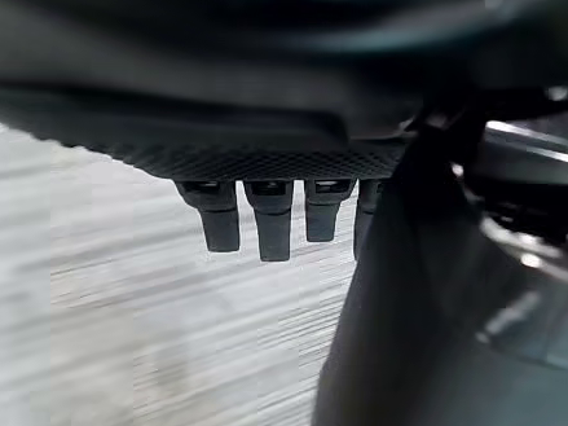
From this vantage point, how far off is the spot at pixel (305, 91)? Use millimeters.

Approx. 61 millimeters

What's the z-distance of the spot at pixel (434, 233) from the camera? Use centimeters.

Approx. 6.1 centimeters

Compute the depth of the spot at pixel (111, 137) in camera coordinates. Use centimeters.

Approx. 7.3 centimeters

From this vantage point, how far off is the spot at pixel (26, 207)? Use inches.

Approx. 22.7 inches

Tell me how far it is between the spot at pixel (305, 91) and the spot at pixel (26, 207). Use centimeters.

Approx. 62.6 centimeters

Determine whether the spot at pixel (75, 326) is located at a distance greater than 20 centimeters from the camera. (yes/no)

Yes

